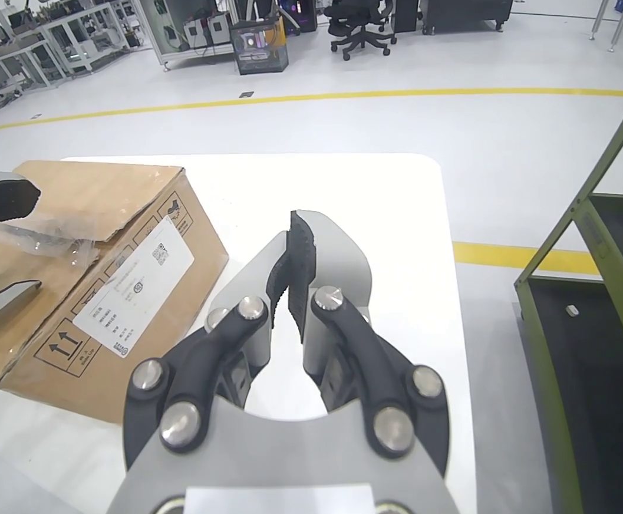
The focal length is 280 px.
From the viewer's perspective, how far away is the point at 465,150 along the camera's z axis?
148.9 cm

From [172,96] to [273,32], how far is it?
43.35 inches

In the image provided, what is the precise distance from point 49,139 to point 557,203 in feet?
12.213

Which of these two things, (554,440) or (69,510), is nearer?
(69,510)

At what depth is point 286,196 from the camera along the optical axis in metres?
0.491

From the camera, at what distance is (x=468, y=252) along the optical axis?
43.62 inches

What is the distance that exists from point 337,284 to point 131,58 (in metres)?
5.188

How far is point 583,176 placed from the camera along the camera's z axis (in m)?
1.282

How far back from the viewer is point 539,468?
696 mm

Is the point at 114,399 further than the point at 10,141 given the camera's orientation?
No

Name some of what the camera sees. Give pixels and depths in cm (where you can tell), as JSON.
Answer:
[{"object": "label", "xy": [134, 292], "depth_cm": 26.1}, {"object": "green cart", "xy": [605, 263]}]

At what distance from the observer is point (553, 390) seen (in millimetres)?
678

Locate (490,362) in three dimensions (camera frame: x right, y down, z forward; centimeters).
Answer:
(52.1, 31.4, 86.3)

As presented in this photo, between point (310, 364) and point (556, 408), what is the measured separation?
0.844 m

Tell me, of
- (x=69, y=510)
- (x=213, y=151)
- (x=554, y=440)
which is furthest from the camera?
(x=213, y=151)

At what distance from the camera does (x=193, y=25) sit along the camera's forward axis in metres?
2.595

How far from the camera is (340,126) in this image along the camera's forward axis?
1769 mm

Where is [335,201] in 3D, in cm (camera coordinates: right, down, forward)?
(3.5, -9.1, 46.9)
